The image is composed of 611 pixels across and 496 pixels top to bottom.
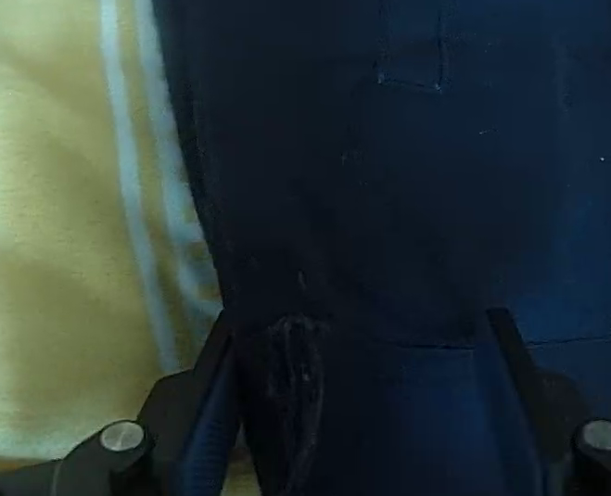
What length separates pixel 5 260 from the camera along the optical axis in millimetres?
131

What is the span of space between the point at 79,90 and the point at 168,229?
0.049m

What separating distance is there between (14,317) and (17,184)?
34 mm

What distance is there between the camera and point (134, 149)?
0.152 meters

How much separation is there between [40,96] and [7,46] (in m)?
0.022

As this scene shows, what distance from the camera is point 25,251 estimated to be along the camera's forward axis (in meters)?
0.134

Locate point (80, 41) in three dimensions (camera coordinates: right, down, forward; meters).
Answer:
(-0.069, -0.060, 0.155)

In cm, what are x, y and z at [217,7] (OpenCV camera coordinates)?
(-2.9, -7.4, 16.7)

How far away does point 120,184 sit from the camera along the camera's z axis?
148 mm

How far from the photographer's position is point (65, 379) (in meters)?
0.129

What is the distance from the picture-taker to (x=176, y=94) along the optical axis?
0.517 feet

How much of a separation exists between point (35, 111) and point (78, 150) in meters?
0.018

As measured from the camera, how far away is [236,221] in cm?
14.0

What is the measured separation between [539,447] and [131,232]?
11.0 centimetres

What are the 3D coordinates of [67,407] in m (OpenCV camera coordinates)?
(-0.058, 0.039, 0.128)

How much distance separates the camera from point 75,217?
14.1 centimetres

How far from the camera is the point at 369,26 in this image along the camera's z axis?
0.181m
